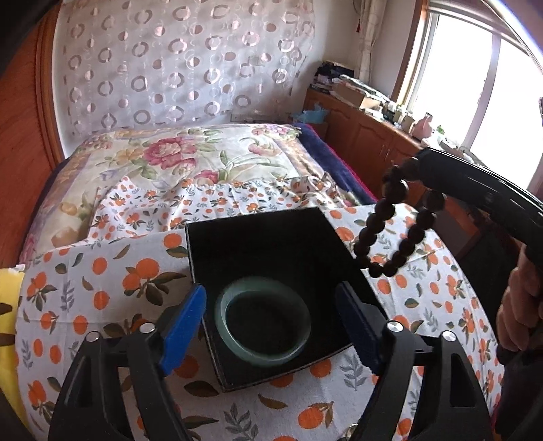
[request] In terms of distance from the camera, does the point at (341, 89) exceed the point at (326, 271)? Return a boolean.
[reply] true
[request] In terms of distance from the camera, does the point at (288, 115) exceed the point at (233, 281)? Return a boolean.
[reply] true
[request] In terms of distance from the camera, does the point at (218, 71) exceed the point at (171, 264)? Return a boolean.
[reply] true
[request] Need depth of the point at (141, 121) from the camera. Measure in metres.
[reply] 1.41
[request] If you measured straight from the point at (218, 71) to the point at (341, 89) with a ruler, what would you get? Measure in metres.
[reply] 1.07
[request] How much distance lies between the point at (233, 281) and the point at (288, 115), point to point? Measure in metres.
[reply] 2.12
